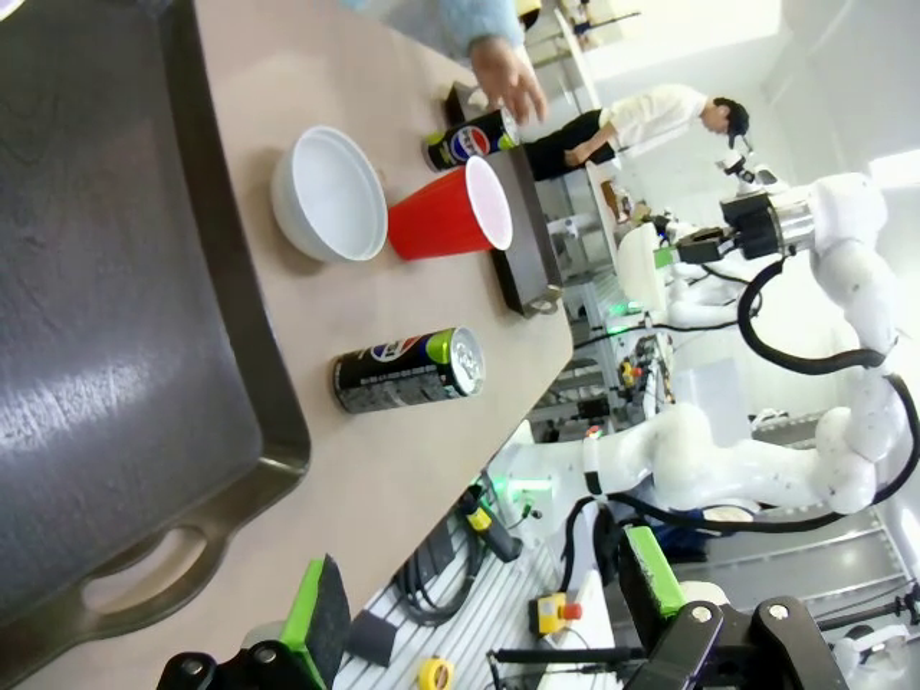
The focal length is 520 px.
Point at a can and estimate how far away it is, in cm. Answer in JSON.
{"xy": [433, 367], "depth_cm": 37.7}
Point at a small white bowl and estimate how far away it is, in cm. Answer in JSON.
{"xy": [327, 193], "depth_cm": 44.1}
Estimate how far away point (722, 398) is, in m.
2.75
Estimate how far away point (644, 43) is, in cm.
305.7
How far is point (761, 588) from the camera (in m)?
3.74
